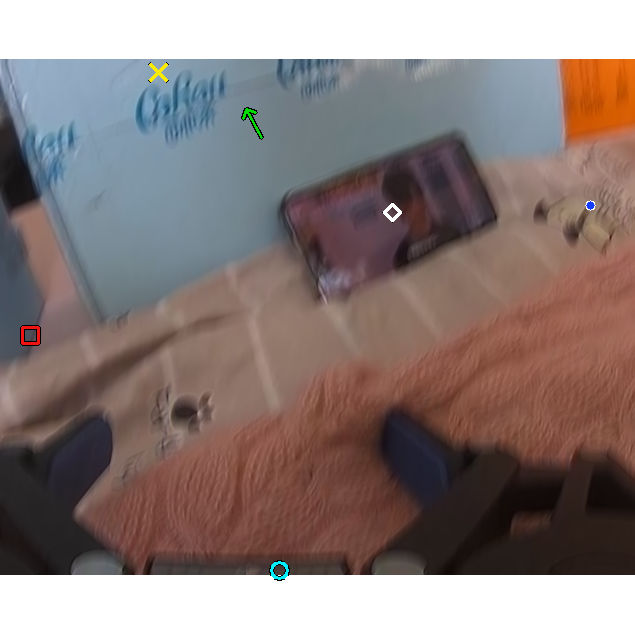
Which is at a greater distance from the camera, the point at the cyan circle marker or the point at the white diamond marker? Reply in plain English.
That's the point at the white diamond marker.
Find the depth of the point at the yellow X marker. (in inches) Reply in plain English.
Maybe 9 in.
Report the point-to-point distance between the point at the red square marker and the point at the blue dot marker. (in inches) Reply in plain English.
Looks like 17 in.
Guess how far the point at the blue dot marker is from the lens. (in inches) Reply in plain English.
Roughly 12 in.
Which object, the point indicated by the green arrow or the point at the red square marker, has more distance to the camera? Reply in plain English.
Probably the point at the red square marker.
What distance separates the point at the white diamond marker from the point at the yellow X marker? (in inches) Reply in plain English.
About 7 in, straight-line.
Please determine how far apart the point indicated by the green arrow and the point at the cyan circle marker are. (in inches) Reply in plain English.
Estimated: 10 in.
